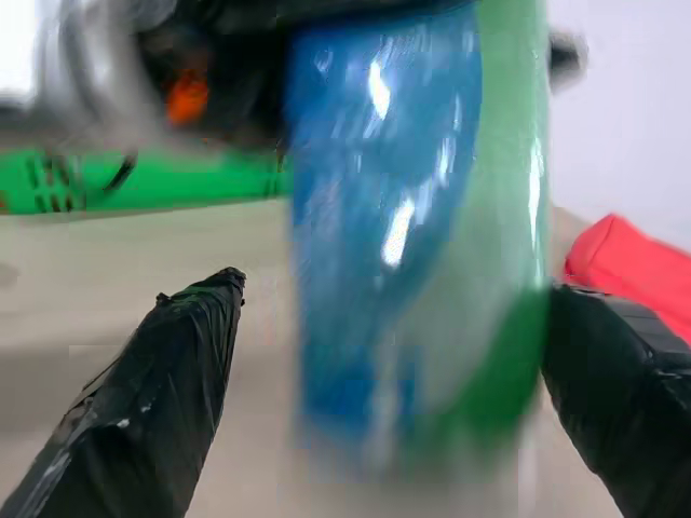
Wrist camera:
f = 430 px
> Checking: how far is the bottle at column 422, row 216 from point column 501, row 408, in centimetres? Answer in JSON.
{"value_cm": 4.0}
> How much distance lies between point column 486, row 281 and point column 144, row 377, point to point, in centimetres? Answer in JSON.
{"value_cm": 5.8}
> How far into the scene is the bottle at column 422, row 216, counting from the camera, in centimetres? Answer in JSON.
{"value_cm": 7.5}
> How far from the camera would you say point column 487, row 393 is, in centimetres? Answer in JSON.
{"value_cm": 8.0}
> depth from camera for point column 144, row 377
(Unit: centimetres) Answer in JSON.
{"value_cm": 6.1}
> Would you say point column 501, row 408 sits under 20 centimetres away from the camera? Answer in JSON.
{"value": true}
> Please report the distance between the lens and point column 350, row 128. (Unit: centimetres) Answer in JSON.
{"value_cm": 7.6}
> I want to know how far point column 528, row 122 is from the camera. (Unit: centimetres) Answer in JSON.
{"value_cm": 7.8}
